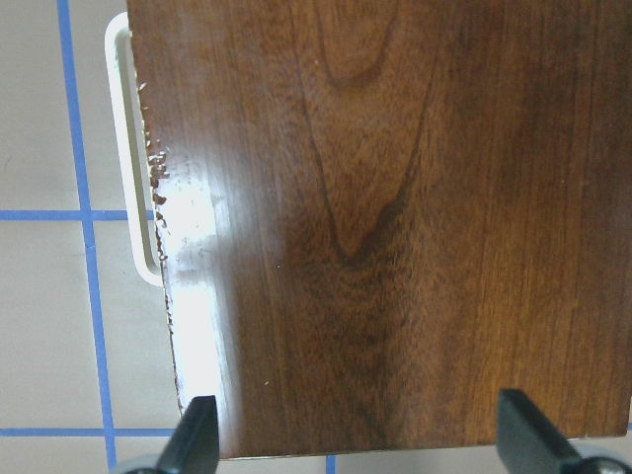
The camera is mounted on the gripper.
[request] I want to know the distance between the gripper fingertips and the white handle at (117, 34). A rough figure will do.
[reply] roughly 244 millimeters
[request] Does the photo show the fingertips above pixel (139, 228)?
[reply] no
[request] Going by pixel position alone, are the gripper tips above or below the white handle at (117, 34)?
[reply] below
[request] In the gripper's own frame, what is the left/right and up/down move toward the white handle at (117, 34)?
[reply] 131 millimeters to the left, 164 millimeters up
